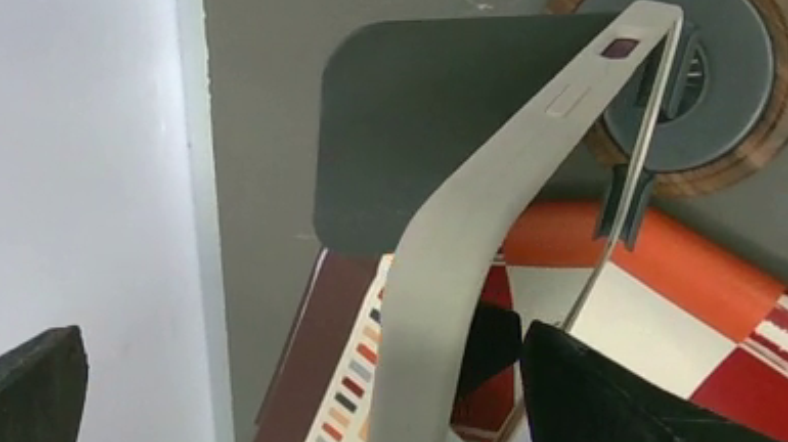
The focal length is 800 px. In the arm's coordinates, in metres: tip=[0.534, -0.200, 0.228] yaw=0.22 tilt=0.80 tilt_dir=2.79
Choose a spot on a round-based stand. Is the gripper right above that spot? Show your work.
Round-based stand: at (741, 101)
Spot straight below the gripper: (561, 176)
Gap right in the picture ≈ 0.023 m
Gap up in the picture ≈ 0.007 m
Picture right, in the arm's axes = (cos(yaw), sin(yaw)) = (cos(0.22), sin(0.22)) = (0.976, 0.218)
Picture up, in the arm's axes = (-sin(yaw), cos(yaw)) = (-0.218, 0.976)
Move = gap right * picture right + gap up * picture up = 0.023 * (0.976, 0.218) + 0.007 * (-0.218, 0.976) = (0.021, 0.012) m
New position = tip + move = (0.534, -0.200) + (0.021, 0.012) = (0.555, -0.188) m
Length of the move = sqrt(0.021^2 + 0.012^2) = 0.024 m
Lined up (within 0.02 m)? 0.024 >= 0.02, so no
